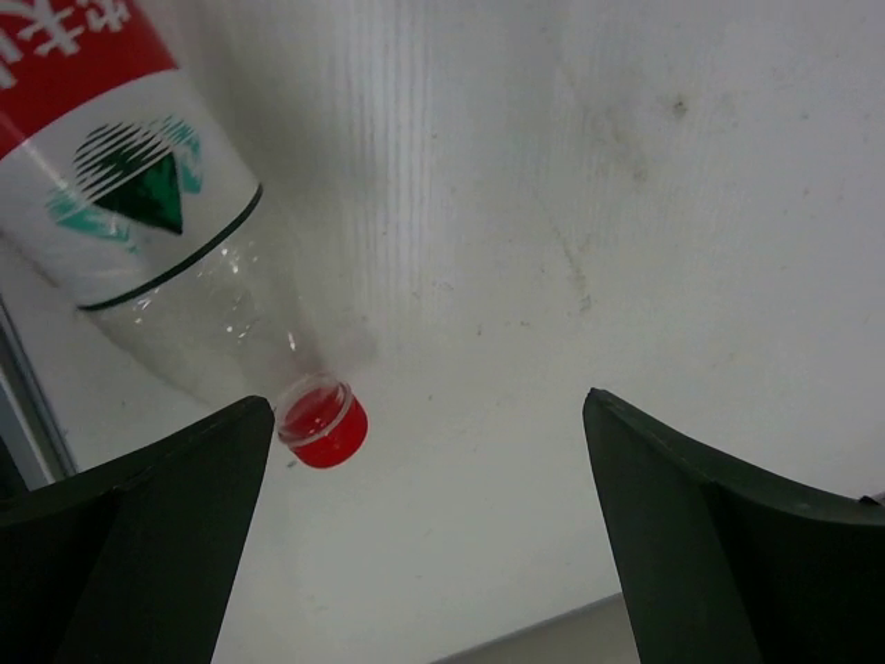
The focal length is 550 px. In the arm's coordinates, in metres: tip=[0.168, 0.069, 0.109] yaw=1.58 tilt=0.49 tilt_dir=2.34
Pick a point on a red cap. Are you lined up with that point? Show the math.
Red cap: at (324, 426)
Going straight down, the gripper lands at: (351, 274)
Offset right in the image ≈ -0.024 m
Offset up in the image ≈ -0.041 m
Image right, in the arm's axes = (cos(yaw), sin(yaw)) = (cos(1.58), sin(1.58)) = (-0.009, 1.000)
Image up, in the arm's axes = (-sin(yaw), cos(yaw)) = (-1.000, -0.009)
Move = offset right · image right + offset up · image up = -0.024 · (-0.009, 1.000) + (-0.041) · (-1.000, -0.009) = (0.041, -0.024) m
Goal = tip + move = (0.168, 0.069) + (0.041, -0.024) = (0.209, 0.045) m
Length of the move = √(0.041² + (-0.024)²) = 0.048 m
Lined up (within 0.02 m)? 0.048 ≥ 0.02, so no
